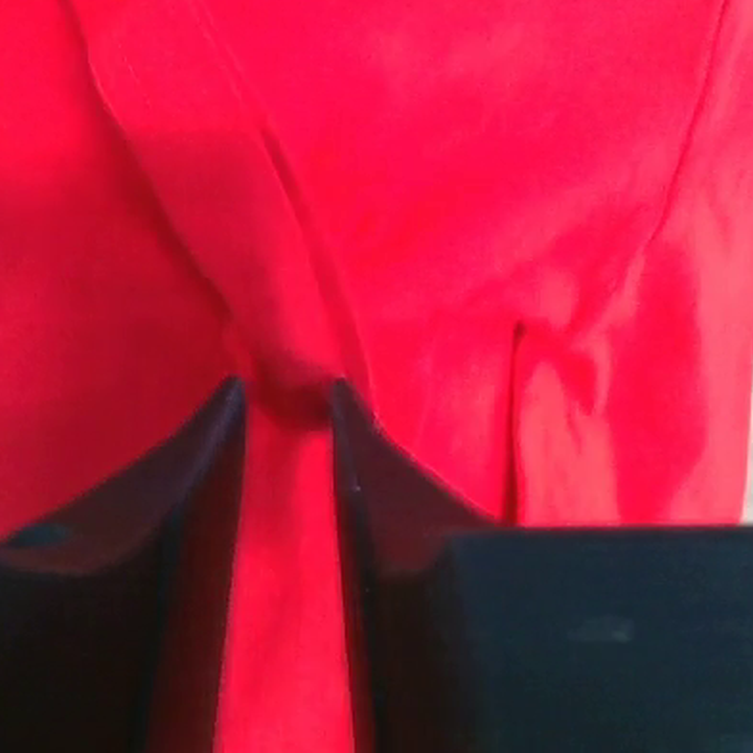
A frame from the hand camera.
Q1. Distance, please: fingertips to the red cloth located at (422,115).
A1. ~76 mm

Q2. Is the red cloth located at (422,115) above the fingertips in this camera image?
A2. yes

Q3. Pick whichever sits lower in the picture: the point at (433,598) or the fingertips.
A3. the point at (433,598)

